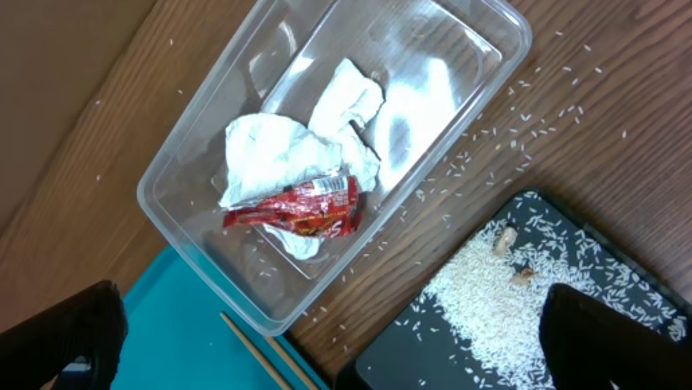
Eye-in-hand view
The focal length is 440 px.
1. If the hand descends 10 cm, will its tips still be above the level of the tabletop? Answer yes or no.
yes
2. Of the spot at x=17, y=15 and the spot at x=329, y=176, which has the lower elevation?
the spot at x=329, y=176
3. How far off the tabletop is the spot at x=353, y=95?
1.6 cm
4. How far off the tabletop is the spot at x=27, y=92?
8.3 cm
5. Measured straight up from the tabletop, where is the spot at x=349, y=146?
2.0 cm
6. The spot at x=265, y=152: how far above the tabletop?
2.4 cm
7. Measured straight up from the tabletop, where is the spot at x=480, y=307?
0.0 cm
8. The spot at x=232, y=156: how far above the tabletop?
3.1 cm
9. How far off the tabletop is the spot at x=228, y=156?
3.2 cm
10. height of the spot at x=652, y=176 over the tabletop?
0.0 cm
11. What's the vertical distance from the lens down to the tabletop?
41.3 cm
